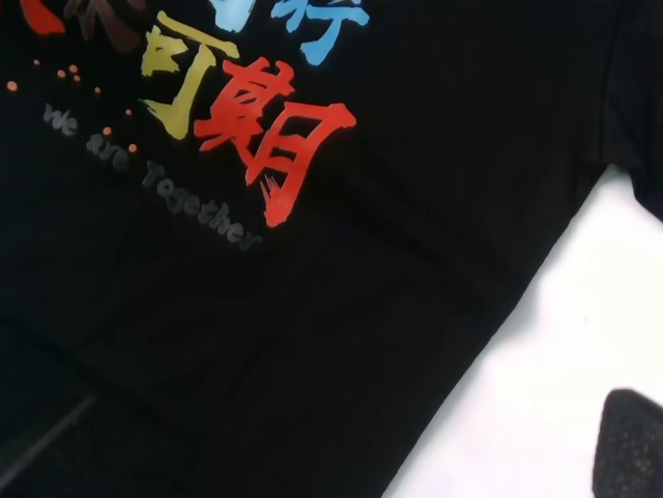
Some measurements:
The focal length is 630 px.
> What's the distance from my viewpoint to the surface at (396, 108)? I need it in cm. Number only.
30.6
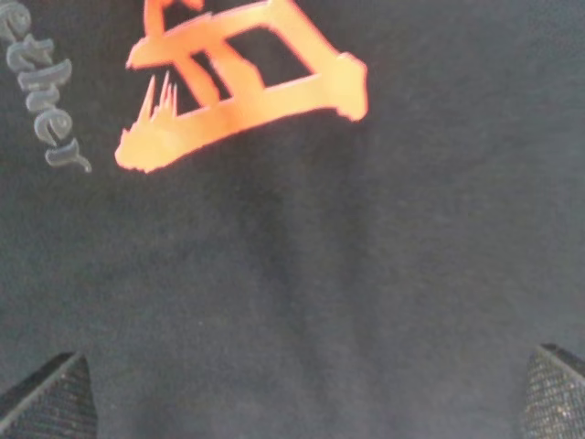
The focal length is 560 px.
> What's the distance from my viewpoint to the surface at (15, 197)? I need it in cm. Number only.
16.7
